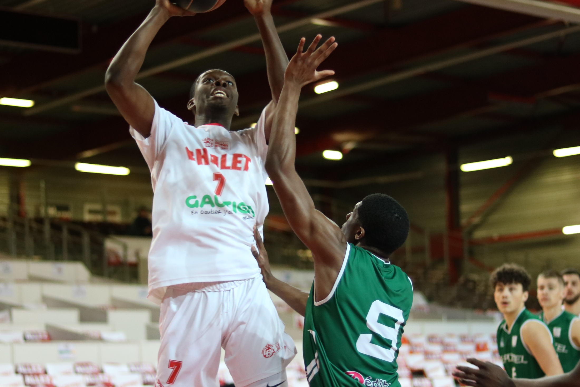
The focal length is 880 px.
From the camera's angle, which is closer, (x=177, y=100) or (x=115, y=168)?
(x=177, y=100)

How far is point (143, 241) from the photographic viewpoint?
1826 cm

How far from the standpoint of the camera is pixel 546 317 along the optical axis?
7.12 metres

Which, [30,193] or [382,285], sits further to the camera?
[30,193]

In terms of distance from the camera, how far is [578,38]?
17.6 meters

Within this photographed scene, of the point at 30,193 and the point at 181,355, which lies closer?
the point at 181,355

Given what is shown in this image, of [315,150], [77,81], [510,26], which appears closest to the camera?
[510,26]

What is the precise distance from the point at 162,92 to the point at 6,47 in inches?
176

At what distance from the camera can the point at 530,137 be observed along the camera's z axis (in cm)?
2384

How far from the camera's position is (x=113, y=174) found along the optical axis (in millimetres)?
24253

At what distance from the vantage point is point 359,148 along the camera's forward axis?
25.9 m

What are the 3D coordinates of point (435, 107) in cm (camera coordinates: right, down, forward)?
(330, -197, 2018)

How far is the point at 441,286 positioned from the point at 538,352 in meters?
14.2

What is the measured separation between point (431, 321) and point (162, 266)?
12.0 metres

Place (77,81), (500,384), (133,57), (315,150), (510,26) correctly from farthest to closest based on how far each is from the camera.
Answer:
(315,150) → (77,81) → (510,26) → (133,57) → (500,384)

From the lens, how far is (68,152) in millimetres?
21869

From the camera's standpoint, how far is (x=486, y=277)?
21602 mm

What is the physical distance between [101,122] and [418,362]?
11976mm

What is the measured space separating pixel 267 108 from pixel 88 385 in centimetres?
583

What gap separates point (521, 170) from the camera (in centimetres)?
2409

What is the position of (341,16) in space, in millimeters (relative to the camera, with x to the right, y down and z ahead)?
(888, -3042, 15263)

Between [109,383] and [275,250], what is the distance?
1041cm

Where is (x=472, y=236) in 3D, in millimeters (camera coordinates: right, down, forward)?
(5152, 1216, 24938)
